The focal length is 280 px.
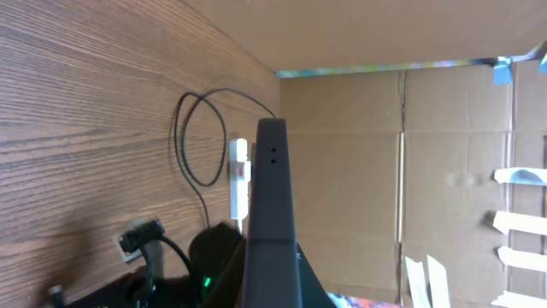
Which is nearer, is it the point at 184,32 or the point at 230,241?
the point at 230,241

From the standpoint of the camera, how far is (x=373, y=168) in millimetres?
974

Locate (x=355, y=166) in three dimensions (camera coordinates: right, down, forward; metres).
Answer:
(0.289, 0.043, 0.994)

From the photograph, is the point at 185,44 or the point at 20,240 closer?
the point at 20,240

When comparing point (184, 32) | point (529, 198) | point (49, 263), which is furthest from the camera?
point (529, 198)

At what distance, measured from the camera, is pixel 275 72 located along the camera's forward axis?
1.022 meters

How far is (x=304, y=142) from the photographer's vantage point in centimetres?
105.3

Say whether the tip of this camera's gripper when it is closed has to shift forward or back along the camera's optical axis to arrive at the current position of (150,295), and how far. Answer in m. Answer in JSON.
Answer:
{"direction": "forward", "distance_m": 0.193}

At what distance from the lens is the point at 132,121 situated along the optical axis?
41.6 cm

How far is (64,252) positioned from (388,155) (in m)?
0.909

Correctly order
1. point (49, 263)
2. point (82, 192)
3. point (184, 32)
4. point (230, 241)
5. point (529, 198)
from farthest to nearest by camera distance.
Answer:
point (529, 198)
point (184, 32)
point (82, 192)
point (49, 263)
point (230, 241)

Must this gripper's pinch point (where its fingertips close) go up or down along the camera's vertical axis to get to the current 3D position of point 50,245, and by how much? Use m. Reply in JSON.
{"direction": "down", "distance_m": 0.070}

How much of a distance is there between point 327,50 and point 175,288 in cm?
71.3

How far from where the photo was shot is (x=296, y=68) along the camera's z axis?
3.163 feet

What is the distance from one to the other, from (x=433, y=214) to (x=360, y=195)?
9.48 inches

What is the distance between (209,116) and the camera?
2.024 ft

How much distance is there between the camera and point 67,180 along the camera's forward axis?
32.6cm

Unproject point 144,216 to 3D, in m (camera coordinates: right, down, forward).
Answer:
(-0.207, 0.098, 0.441)

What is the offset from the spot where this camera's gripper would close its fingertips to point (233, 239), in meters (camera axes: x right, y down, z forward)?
(-0.039, 0.050, 0.180)

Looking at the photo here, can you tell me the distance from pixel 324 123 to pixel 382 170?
264 millimetres

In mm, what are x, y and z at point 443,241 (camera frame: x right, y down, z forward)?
(557, 288, 908)

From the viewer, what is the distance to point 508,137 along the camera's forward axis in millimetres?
846

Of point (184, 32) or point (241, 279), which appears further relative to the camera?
point (184, 32)

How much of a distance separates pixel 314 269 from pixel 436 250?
16.83 inches

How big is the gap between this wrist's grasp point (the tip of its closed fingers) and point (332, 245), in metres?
1.003

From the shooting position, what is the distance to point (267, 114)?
3.158 ft

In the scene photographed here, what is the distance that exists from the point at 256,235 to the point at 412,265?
1047 mm
